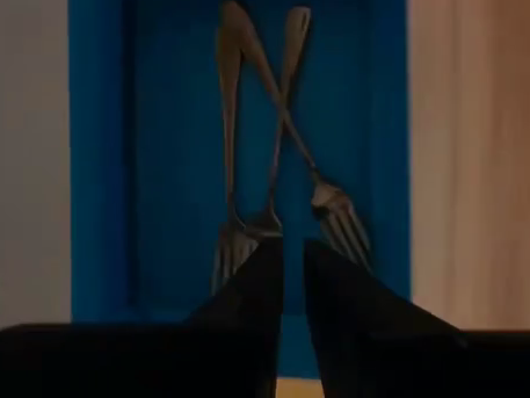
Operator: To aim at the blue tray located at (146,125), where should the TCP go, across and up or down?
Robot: Left: 95 mm, up: 10 mm
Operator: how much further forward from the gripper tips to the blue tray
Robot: 166 mm
